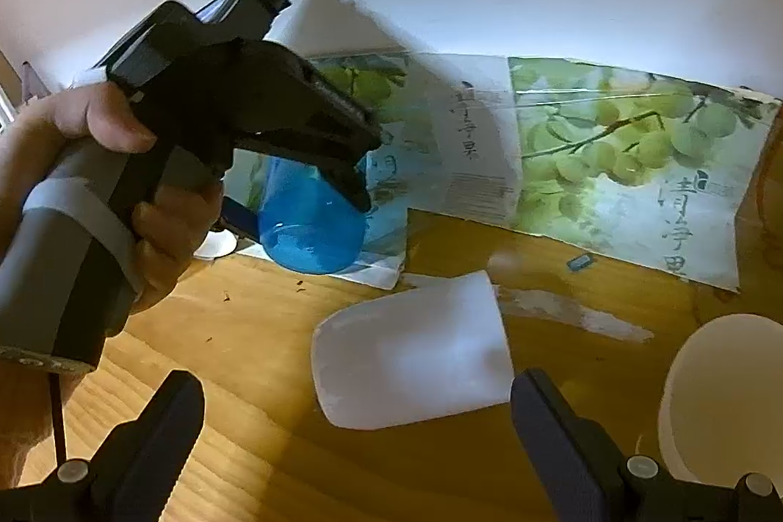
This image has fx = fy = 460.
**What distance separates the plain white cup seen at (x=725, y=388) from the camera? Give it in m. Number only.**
0.115

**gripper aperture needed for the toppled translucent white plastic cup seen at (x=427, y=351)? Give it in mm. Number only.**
61

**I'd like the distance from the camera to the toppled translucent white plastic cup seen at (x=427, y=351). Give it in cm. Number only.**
19.3

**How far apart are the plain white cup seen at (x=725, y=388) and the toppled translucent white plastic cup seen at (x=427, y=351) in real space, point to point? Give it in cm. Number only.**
12.6

